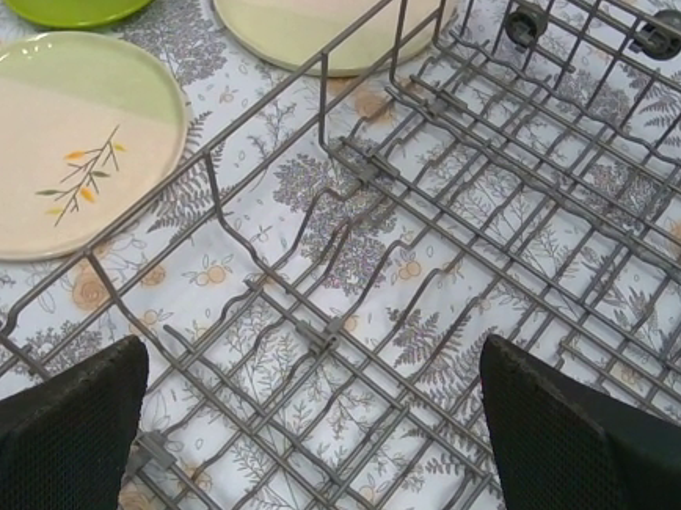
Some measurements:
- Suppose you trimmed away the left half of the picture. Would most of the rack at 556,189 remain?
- yes
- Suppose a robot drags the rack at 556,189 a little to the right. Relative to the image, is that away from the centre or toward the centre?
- away from the centre
